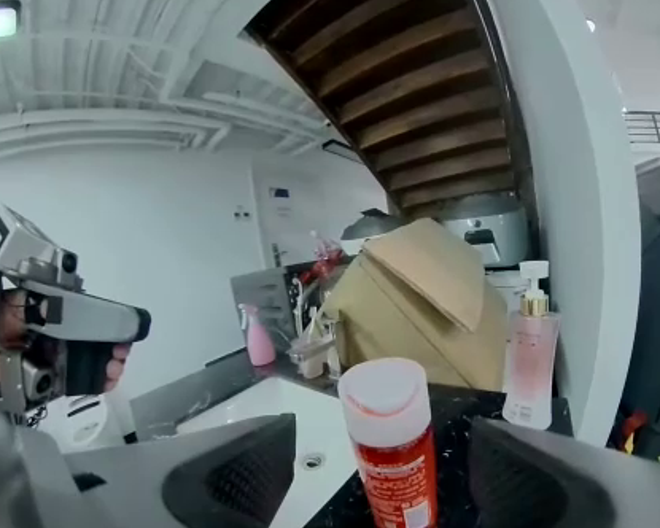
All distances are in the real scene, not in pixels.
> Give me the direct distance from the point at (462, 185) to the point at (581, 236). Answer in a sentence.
The straight-line distance between the point at (462, 185) and the point at (581, 236) is 5.9 ft.
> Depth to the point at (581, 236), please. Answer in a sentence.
Measured from the camera, the point at (581, 236) is 1.6 ft away.
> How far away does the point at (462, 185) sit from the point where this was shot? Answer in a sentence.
The distance from the camera to the point at (462, 185) is 6.8 ft.
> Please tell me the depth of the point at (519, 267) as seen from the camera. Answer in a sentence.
Relative to the camera, the point at (519, 267) sits at a depth of 3.5 ft.
